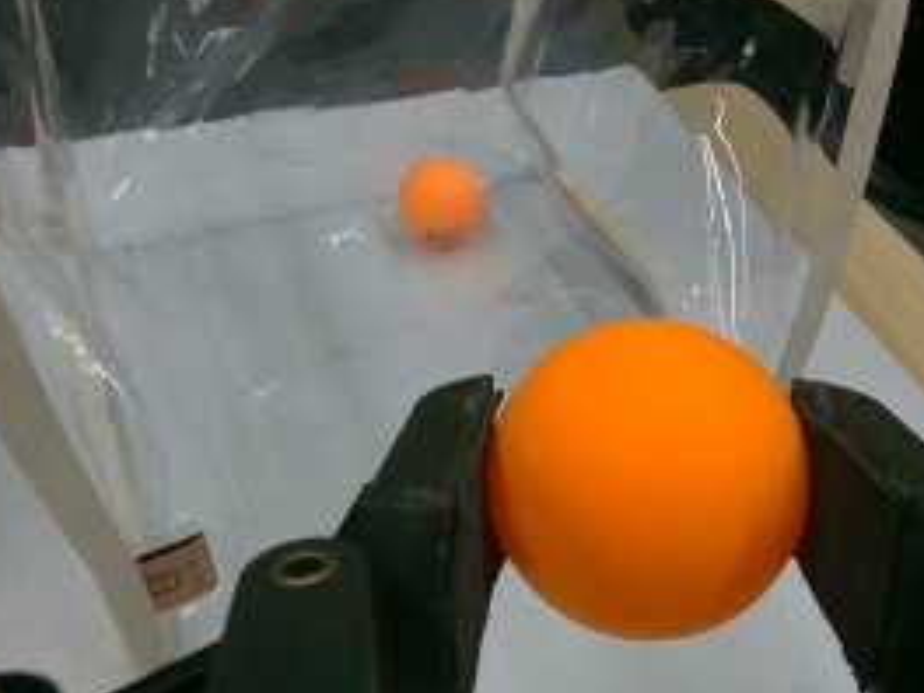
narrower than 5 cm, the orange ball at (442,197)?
yes

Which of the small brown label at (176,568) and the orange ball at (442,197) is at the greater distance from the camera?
the orange ball

